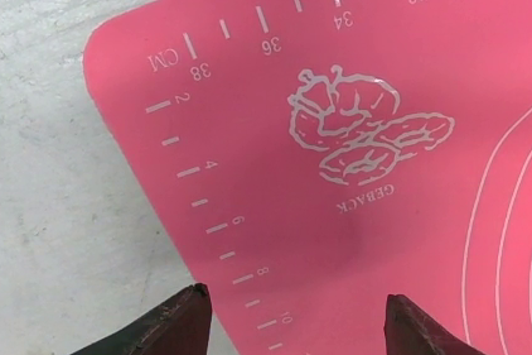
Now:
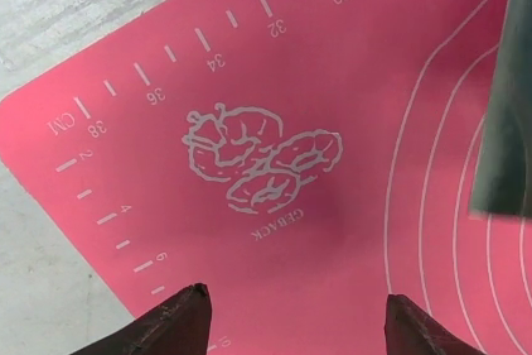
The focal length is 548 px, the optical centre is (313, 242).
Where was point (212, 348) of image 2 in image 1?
[271, 323]
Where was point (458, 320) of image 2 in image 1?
[523, 322]
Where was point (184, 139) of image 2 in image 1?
[290, 99]
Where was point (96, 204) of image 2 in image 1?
[180, 154]
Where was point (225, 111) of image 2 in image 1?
[340, 76]
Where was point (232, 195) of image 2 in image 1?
[326, 164]
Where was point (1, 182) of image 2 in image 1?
[81, 118]
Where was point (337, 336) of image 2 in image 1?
hidden
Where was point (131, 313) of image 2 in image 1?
[194, 278]
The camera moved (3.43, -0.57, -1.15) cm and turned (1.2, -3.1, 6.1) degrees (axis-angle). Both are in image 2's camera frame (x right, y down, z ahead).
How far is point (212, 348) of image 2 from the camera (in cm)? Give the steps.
Match in image 1: (271, 323)
Lens distortion: small
Corrected for the turn = (271, 323) rotated by (-1.2, 3.1, -6.1) degrees = (310, 337)
Parallax in x = 310 - 212 = 98 px
Pixels from centre = 310 - 313 = -3 px
Depth = (focal length * move right - pixels from centre * move ahead) / parallax = (548 * 3.43 - (-3) * (-1.15)) / 98 = (1879.64 - 3.45) / 98 = 1876.19 / 98 = 19.1 cm
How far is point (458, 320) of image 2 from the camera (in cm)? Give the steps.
Match in image 1: (523, 322)
Lens distortion: small
Corrected for the turn = (523, 322) rotated by (-1.2, 3.1, -6.1) degrees = (567, 311)
Parallax in x = 567 - 458 = 109 px
Pixels from centre = 567 - 313 = 254 px
Depth = (focal length * move right - pixels from centre * move ahead) / parallax = (548 * 3.43 - 254 * (-1.15)) / 109 = (1879.64 - (-292.1)) / 109 = 2171.74 / 109 = 19.9 cm
